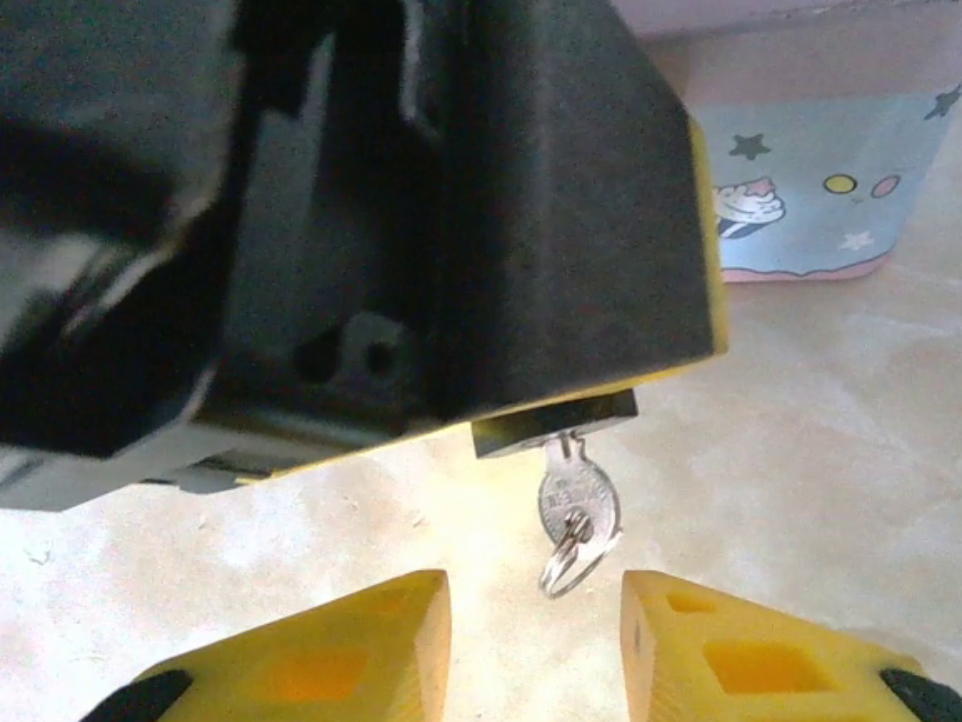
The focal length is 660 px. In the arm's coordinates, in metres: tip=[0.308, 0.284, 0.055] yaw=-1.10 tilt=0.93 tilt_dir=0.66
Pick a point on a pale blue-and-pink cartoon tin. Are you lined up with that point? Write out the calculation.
Pale blue-and-pink cartoon tin: at (816, 184)
Spot straight below the gripper: (588, 626)
Gap right in the image: about 0.051 m
Gap up in the image: about 0.072 m
Image right, in the arm's axes = (cos(yaw), sin(yaw)) = (cos(-1.10), sin(-1.10)) = (0.454, -0.891)
Image up, in the arm's axes = (-sin(yaw), cos(yaw)) = (0.891, 0.454)
Move = gap right * image right + gap up * image up = 0.051 * (0.454, -0.891) + 0.072 * (0.891, 0.454) = (0.087, -0.013) m
New position = tip + move = (0.308, 0.284) + (0.087, -0.013) = (0.395, 0.271) m
Distance to move = sqrt(0.087^2 + (-0.013)^2) = 0.088 m
Lined up (within 0.02 m)? 0.088 >= 0.02, so no
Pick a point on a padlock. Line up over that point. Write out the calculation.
Padlock: at (554, 422)
Spot straight below the gripper: (588, 626)
Gap right in the image: about 0.003 m
Gap up in the image: about 0.026 m
Image right, in the arm's axes = (cos(yaw), sin(yaw)) = (cos(-1.10), sin(-1.10)) = (0.454, -0.891)
Image up, in the arm's axes = (-sin(yaw), cos(yaw)) = (0.891, 0.454)
Move = gap right * image right + gap up * image up = 0.003 * (0.454, -0.891) + 0.026 * (0.891, 0.454) = (0.025, 0.009) m
New position = tip + move = (0.308, 0.284) + (0.025, 0.009) = (0.333, 0.293) m
Distance to move = sqrt(0.025^2 + 0.009^2) = 0.027 m
Lined up before the move (within 0.02 m)? 0.027 >= 0.02, so no
